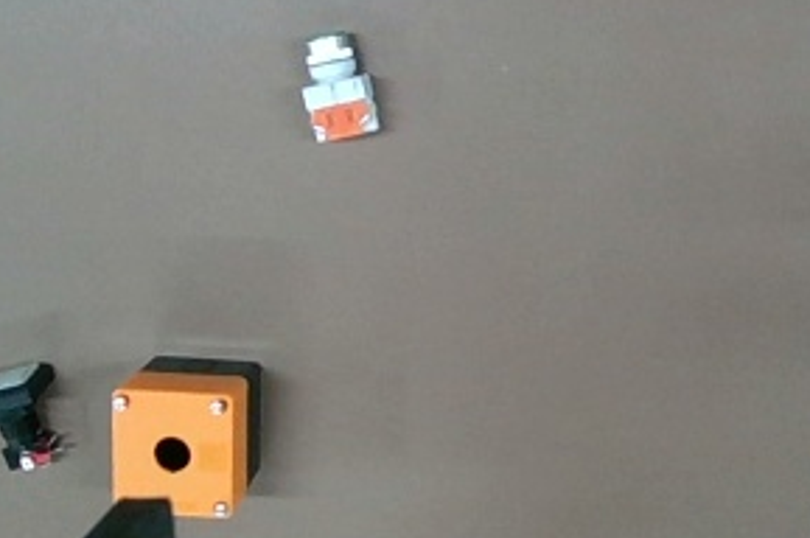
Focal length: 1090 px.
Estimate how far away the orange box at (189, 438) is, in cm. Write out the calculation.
True size ≈ 8.4 cm
Edge pixels: (113, 438), (259, 438)
Size in pixels = 259 - 113 = 146 px
Depth = focal length · true size / size in pixels = 1090 · 8.4 / 146 = 62.7 cm
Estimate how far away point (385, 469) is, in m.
0.706
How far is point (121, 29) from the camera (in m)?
0.667
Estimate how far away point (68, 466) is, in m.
0.704
